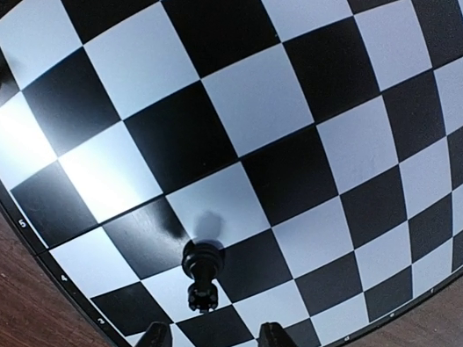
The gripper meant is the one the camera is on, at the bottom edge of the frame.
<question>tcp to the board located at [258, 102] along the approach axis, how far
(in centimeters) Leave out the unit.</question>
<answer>4.2</answer>
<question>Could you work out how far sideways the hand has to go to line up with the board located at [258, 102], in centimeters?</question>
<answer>1.5 right</answer>
